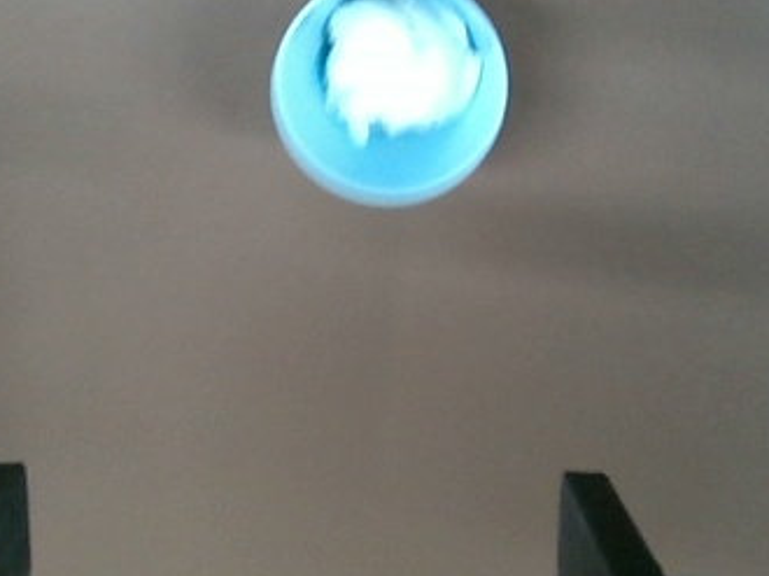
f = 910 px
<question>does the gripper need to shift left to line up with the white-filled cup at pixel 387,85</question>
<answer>No.</answer>
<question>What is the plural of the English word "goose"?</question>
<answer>Geese</answer>
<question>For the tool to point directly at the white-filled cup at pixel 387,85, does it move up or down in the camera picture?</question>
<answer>Up.</answer>
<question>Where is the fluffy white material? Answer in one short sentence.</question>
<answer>The fluffy white material is inside the round blue container.</answer>
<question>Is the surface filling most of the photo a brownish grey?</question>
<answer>Yes, it is.</answer>
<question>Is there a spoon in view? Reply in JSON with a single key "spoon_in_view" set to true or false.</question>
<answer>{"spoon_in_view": false}</answer>
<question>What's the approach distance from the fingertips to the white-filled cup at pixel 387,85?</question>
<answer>0.181 m.</answer>
